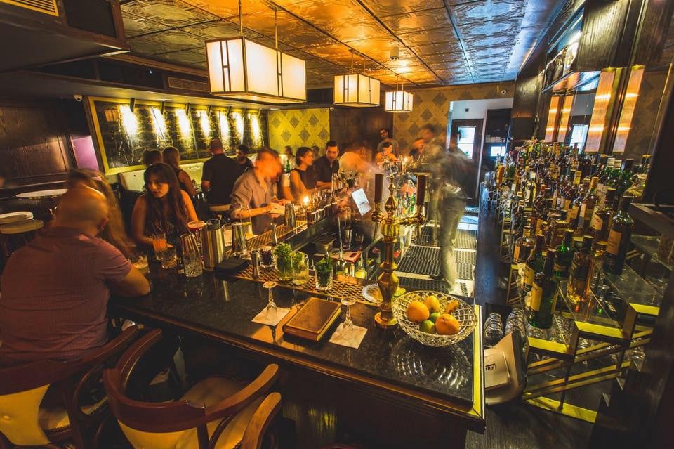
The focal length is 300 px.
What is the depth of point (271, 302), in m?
1.64
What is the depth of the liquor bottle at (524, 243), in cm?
228.6
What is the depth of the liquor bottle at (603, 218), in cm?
195.2
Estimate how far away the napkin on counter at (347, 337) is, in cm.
144.6
